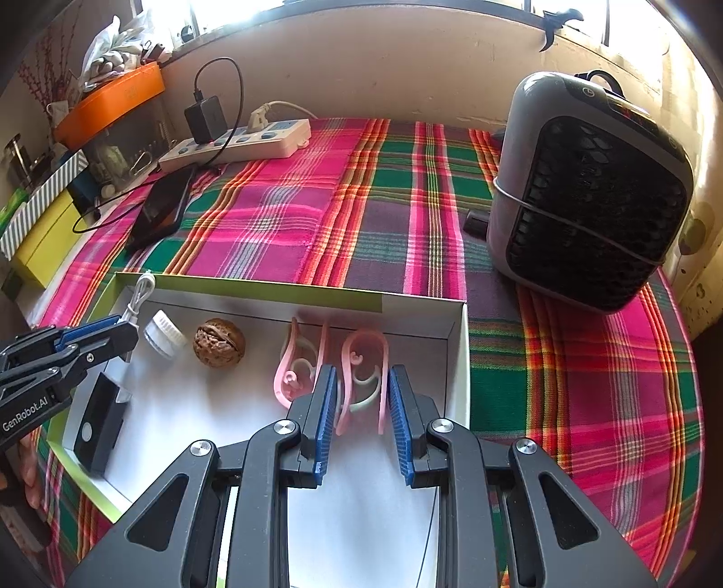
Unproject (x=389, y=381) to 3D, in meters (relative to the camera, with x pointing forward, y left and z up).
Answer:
(0.113, -0.013, -0.032)

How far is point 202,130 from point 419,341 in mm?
396

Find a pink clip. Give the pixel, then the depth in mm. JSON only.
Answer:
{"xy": [361, 361], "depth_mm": 131}

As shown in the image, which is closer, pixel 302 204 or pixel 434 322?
pixel 434 322

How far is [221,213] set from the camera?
230 mm

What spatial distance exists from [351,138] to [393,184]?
0.13 metres

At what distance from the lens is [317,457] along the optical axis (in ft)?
0.23

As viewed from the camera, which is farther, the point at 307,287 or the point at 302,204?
the point at 302,204

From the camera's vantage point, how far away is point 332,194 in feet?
0.76

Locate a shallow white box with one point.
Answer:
(456, 358)

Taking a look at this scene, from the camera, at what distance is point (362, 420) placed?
123mm

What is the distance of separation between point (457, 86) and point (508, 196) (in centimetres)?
32.4

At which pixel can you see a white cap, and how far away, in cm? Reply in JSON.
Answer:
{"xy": [164, 333], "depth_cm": 13.1}

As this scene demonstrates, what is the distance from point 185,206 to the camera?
0.813 ft

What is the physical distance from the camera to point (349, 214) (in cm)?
21.3

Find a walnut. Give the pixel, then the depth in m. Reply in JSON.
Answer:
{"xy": [219, 341], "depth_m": 0.128}

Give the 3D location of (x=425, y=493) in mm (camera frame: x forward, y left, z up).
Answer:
(101, -30, -85)

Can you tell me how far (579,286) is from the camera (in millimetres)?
125

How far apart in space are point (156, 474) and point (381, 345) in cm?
15.2

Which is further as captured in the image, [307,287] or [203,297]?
[203,297]

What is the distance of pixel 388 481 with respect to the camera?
0.11m

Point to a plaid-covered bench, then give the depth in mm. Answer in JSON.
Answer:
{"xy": [361, 218], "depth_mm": 209}
